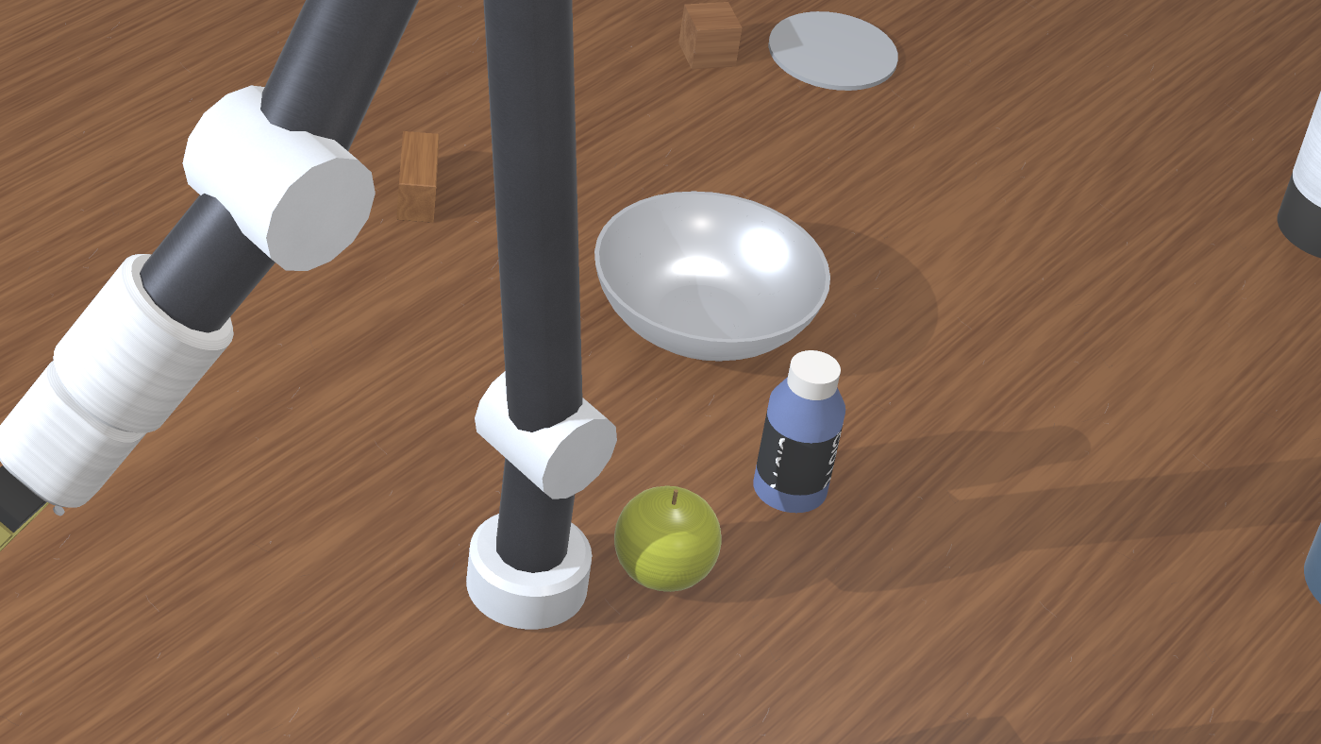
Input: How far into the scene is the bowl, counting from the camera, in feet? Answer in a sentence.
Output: Relative to the camera, the bowl sits at a depth of 5.6 feet.
